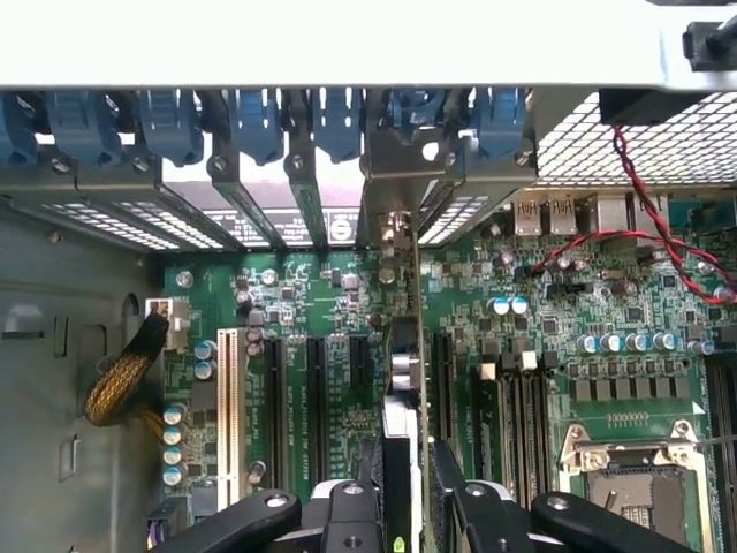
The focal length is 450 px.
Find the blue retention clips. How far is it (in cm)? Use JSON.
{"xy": [255, 121], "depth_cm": 10.6}
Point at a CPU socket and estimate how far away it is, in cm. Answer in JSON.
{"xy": [633, 471], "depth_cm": 22.3}
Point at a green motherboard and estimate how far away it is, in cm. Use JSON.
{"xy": [552, 322], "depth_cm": 23.0}
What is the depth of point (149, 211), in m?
0.142
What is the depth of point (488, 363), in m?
0.207
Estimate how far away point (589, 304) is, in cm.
23.3
